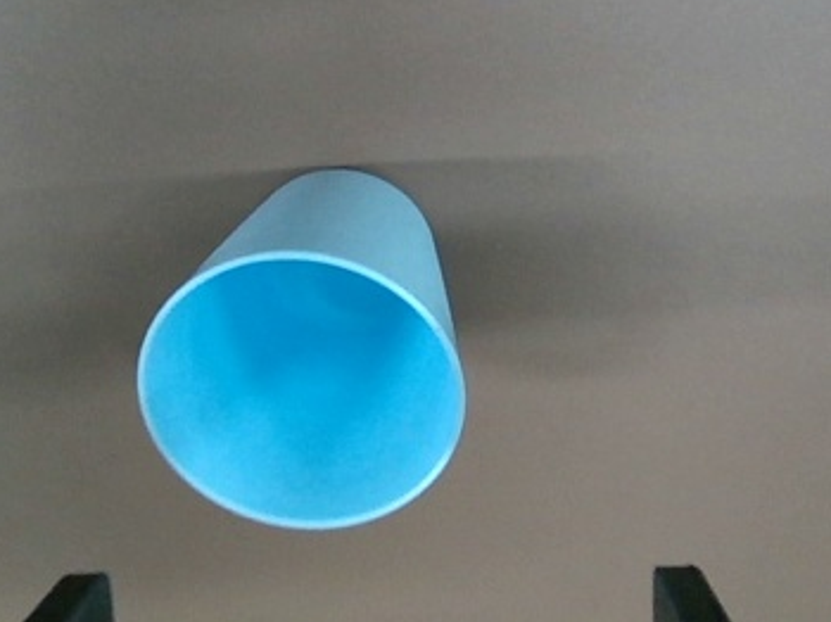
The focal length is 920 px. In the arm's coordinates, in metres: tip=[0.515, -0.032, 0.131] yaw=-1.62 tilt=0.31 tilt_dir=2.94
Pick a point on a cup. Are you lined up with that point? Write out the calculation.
Cup: pixel (302, 371)
Going straight down, the gripper lands at: (428, 253)
Gap right in the picture ≈ -0.038 m
Gap up in the picture ≈ -0.028 m
Picture right, in the arm's axes = (cos(yaw), sin(yaw)) = (cos(-1.62), sin(-1.62)) = (-0.049, -0.999)
Picture up, in the arm's axes = (-sin(yaw), cos(yaw)) = (0.999, -0.049)
Move = gap right × picture right + gap up × picture up = -0.038 × (-0.049, -0.999) + (-0.028) × (0.999, -0.049) = (-0.026, 0.039) m
Target = tip + move = (0.515, -0.032) + (-0.026, 0.039) = (0.489, 0.007) m
Distance to move = √((-0.026)² + 0.039²) = 0.047 m
Lined up (within 0.02 m)? 0.047 ≥ 0.02, so no
